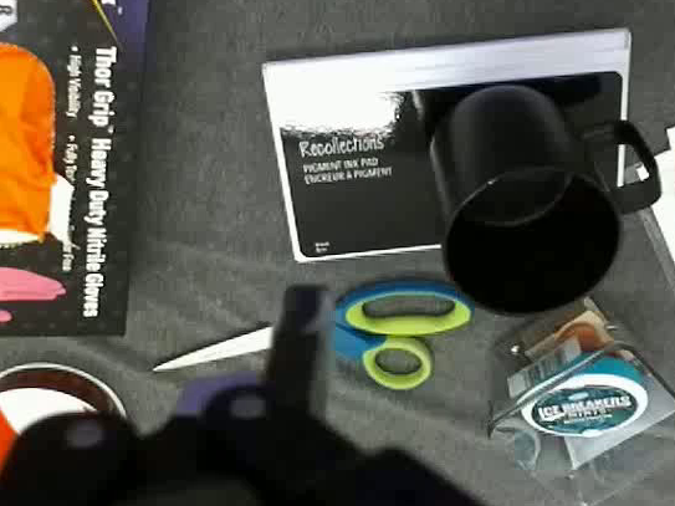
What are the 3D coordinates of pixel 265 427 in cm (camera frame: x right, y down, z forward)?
(-0.9, 2.1, 11.3)

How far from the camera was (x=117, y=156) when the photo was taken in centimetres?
45.1

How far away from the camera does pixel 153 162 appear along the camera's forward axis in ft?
1.721

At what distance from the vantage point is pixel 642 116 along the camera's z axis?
50.5 cm

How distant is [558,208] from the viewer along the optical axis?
1.549 ft

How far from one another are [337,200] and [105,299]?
0.138 meters

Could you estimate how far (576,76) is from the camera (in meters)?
0.481

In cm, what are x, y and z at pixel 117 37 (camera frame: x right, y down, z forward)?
(-9.9, -9.7, 41.9)

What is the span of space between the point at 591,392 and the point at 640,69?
196mm

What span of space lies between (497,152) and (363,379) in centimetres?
24.5

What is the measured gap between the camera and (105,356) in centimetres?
60.6

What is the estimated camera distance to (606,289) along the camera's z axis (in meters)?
0.571

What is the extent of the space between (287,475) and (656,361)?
550mm

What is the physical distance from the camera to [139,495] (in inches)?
4.32

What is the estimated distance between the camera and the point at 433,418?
63.3cm

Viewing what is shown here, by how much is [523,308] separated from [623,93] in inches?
5.56

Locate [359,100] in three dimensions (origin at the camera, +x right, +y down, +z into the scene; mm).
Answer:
(13, -83, 491)

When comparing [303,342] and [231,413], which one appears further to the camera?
[303,342]

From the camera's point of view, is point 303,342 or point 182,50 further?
point 182,50

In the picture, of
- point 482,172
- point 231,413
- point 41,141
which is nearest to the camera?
point 231,413

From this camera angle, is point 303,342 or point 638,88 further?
point 638,88

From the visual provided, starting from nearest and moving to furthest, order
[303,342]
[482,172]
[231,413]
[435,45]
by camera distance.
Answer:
[231,413]
[303,342]
[482,172]
[435,45]

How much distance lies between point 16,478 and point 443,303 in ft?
1.579
